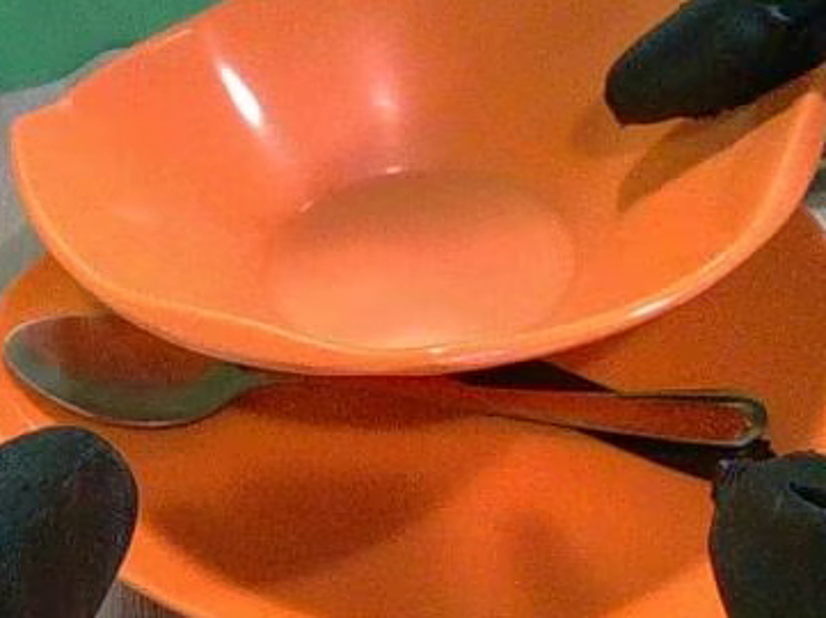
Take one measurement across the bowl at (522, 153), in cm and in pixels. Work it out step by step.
Physical size ≈ 18.2 cm
Edges: (14, 153), (820, 153)
Size in pixels = 820 - 14 = 806 px
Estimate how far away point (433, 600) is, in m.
0.186
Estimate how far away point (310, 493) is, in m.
0.212
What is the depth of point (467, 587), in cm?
18.8
